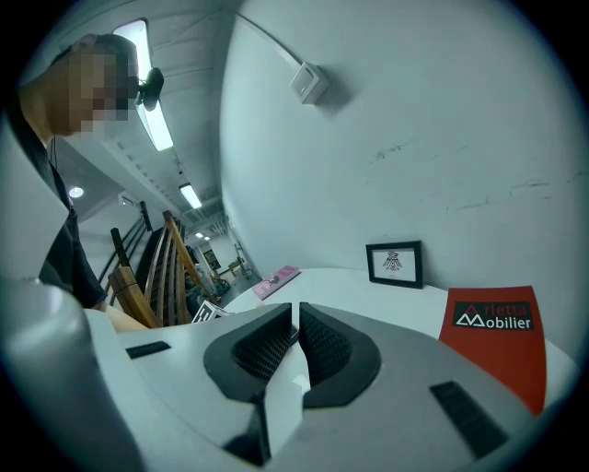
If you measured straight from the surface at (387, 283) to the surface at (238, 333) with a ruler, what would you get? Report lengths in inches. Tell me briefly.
It comes to 15.7 inches.
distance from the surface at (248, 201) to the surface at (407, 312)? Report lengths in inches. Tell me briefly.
approx 53.1 inches
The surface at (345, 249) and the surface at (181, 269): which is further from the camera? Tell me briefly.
Looks like the surface at (181, 269).
